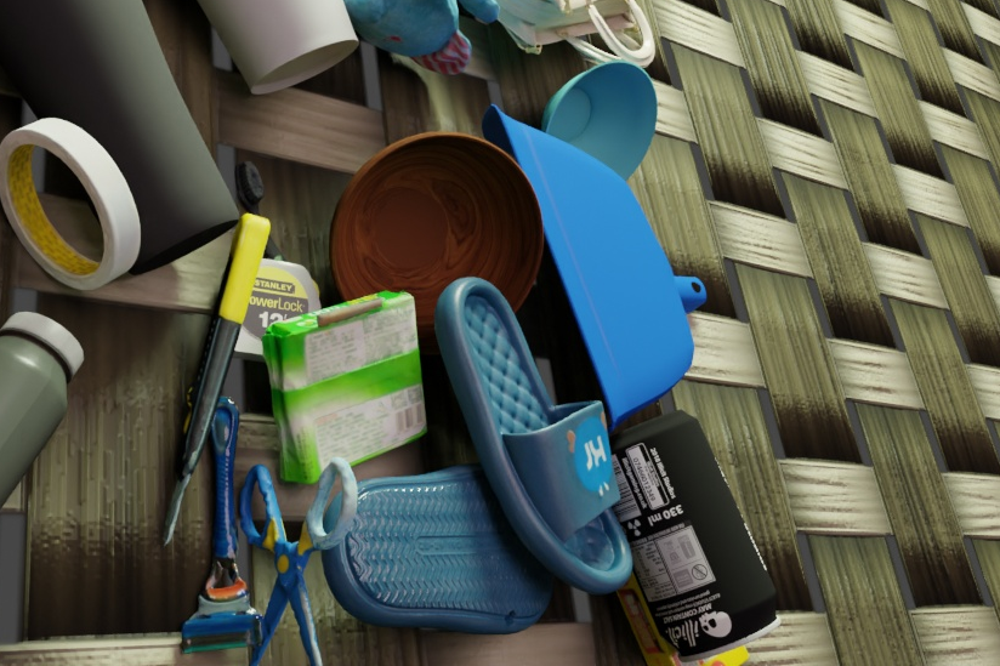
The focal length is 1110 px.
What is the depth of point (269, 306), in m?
0.67
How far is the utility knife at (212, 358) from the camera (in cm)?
63.0
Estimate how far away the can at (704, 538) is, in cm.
73.3
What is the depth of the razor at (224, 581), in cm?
61.4
